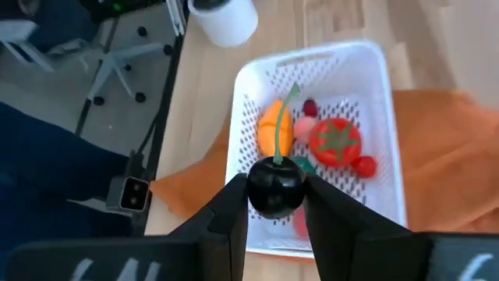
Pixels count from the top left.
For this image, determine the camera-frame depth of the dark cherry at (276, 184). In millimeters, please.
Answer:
94 millimeters
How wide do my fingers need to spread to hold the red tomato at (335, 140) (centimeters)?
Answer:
5.2 centimeters
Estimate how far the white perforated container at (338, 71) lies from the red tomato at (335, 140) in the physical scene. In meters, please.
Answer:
0.080 meters
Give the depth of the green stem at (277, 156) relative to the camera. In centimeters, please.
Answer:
10.5 centimeters
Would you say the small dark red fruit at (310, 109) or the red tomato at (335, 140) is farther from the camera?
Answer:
the small dark red fruit
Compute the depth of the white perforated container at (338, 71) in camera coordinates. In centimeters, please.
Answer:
27.8 centimeters
